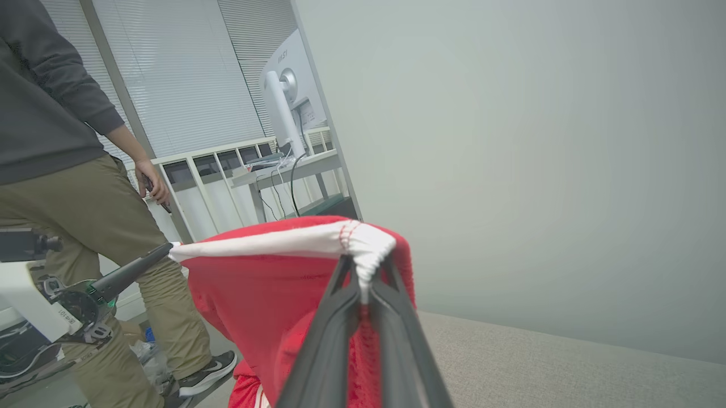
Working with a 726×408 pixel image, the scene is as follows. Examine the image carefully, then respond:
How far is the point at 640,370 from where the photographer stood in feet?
1.089

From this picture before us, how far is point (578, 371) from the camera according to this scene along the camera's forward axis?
1.175 feet

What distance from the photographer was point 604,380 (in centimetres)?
33.4

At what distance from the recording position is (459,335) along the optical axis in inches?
19.57

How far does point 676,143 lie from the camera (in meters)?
0.309
